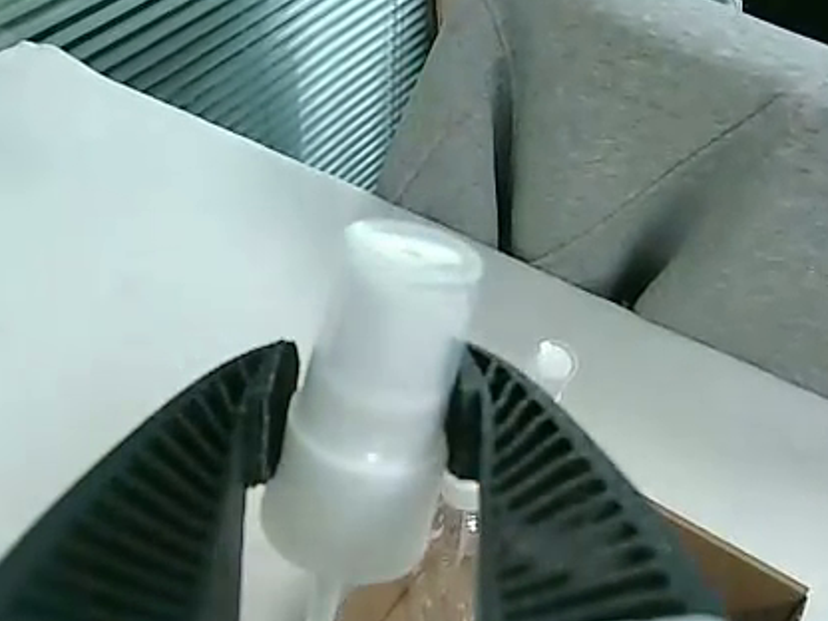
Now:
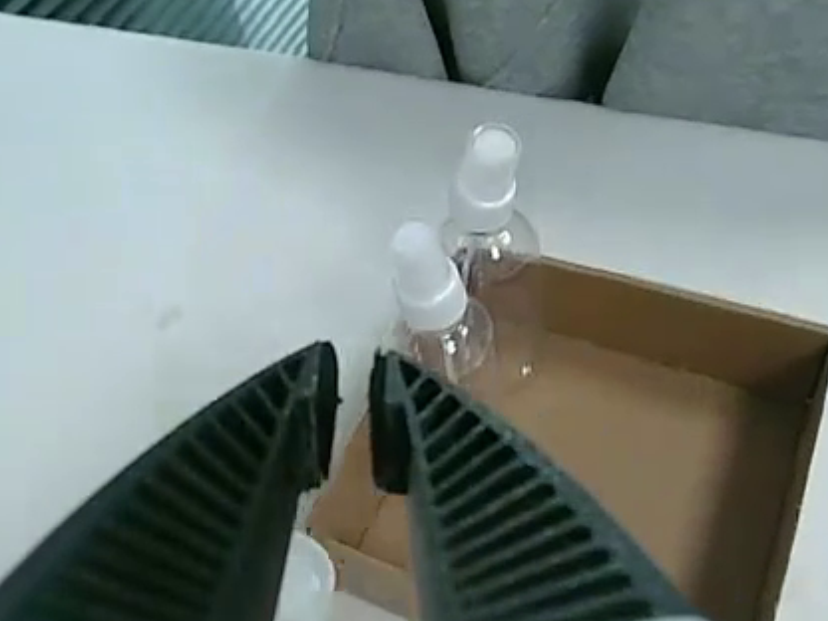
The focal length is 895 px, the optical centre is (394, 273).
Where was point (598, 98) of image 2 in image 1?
[630, 304]
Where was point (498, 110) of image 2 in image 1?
[538, 290]
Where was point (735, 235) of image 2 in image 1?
[728, 471]
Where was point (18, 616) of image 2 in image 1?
on the gripper
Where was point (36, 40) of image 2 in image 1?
[126, 109]
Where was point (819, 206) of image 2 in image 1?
[808, 463]
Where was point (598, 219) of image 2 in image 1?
[607, 421]
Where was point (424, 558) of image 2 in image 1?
on the gripper
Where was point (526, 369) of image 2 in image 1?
hidden
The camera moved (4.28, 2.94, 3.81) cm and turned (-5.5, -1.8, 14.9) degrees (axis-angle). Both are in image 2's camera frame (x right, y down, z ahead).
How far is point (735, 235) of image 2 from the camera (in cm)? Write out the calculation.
In image 1: (728, 471)
Lens distortion: small
Corrected for the turn = (728, 471) rotated by (5.5, 1.8, -14.9) degrees = (785, 290)
Disparity in y = 290 − 235 = 55 px
Pixels from centre = 290 − 273 = 17 px
Depth = (focal length × move down − pixels from centre × move ahead) / disparity = (895 × 2.94 − 17 × 3.81) / 55 = (2631.3 − 64.77) / 55 = 2566.53 / 55 = 46.7 cm
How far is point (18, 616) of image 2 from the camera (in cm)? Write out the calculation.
In image 1: it moves with the camera, so can't triangulate
Depth ≈ 8.2 cm
